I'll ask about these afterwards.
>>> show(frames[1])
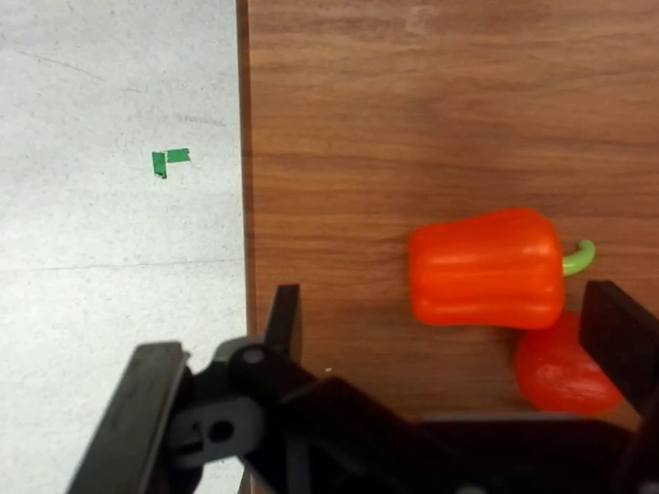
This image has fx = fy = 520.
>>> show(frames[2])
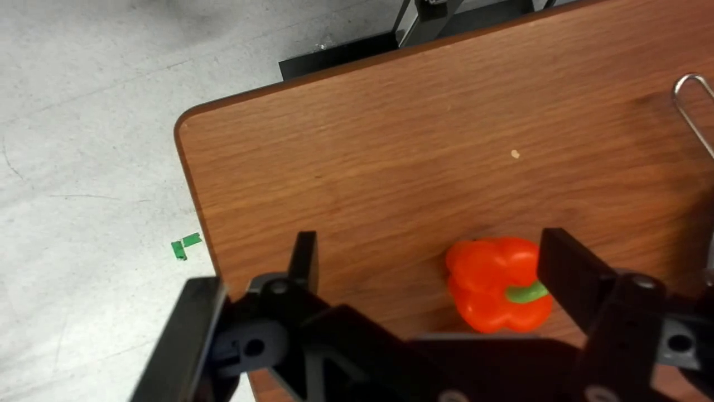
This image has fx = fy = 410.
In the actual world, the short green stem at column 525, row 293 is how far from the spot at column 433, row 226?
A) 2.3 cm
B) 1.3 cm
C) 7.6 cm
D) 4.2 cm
C
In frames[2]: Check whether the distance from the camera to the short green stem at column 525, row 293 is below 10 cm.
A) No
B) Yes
A
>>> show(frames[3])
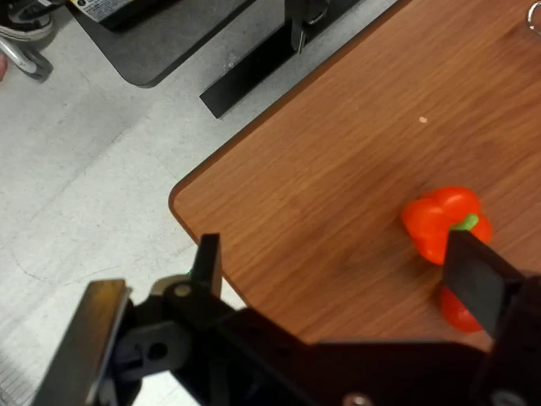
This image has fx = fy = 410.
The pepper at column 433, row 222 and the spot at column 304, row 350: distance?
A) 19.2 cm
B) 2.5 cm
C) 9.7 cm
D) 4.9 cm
A
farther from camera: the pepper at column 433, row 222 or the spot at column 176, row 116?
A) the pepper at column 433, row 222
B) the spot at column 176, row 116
B
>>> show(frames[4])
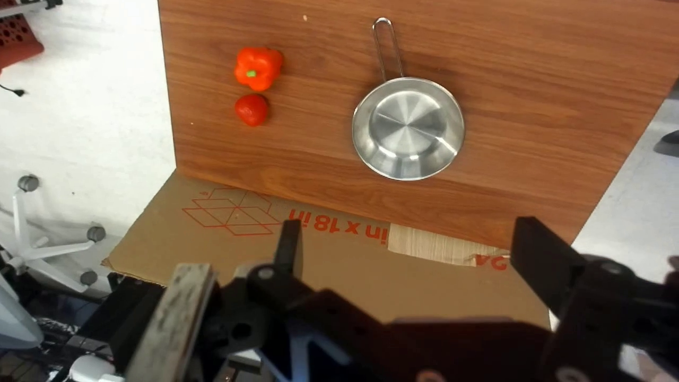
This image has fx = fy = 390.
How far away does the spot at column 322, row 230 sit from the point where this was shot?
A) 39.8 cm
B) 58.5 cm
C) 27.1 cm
B
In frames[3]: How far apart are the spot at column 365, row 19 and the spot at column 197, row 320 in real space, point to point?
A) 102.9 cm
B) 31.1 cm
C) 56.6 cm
A
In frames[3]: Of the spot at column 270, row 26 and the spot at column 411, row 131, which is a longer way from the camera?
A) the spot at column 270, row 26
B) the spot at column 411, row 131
A
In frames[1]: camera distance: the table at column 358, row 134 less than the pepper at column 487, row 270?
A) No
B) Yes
A
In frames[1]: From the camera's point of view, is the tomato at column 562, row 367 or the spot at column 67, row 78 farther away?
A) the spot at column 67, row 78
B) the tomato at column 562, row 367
A
